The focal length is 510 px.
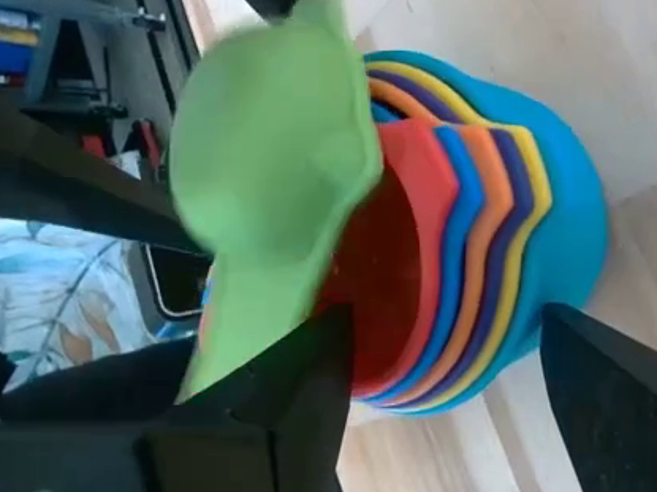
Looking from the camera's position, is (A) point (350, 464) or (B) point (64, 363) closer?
(A) point (350, 464)

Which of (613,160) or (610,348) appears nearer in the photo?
(610,348)

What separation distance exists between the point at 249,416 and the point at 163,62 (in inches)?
96.76

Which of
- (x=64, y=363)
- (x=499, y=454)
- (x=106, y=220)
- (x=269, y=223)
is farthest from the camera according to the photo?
(x=64, y=363)

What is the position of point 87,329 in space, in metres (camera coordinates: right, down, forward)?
(-0.962, 0.340, 2.225)

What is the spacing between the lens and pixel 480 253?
9.3cm

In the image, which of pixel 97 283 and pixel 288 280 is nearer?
pixel 288 280

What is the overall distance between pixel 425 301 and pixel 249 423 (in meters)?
0.043

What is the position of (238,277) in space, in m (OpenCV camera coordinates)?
(-0.017, 0.006, 0.105)

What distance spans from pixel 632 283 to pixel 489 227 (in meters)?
0.061

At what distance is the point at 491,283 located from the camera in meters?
0.096

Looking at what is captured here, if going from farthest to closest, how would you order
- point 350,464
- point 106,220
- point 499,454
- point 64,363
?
point 64,363 → point 350,464 → point 499,454 → point 106,220

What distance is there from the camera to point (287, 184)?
95 millimetres

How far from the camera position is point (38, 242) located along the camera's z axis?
214.9 cm

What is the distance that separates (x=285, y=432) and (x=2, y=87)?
2.795 m

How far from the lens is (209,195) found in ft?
0.332

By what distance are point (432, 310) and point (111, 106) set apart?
284.0 cm

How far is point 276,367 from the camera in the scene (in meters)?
0.076

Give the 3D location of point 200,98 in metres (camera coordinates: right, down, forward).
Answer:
(-0.025, -0.030, 0.108)

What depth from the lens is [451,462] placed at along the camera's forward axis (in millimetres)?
182

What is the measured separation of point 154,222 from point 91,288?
231.4 centimetres

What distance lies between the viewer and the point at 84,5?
2131 millimetres

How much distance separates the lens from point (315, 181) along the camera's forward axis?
93 millimetres
